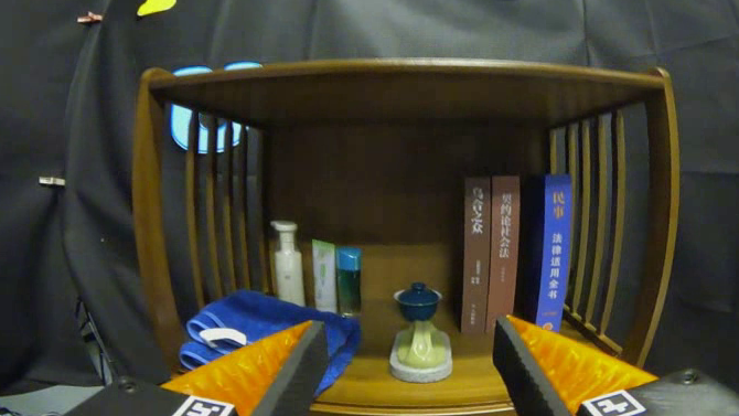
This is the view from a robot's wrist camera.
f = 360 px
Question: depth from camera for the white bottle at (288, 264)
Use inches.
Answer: 21.7 inches.

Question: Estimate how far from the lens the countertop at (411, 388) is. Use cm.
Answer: 35.7 centimeters.

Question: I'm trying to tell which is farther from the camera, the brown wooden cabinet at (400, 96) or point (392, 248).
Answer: Point (392, 248).

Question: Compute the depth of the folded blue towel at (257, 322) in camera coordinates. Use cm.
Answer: 41.1 centimeters.

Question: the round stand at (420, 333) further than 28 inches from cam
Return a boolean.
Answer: False

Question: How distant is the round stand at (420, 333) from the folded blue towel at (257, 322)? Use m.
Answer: 0.198 meters.

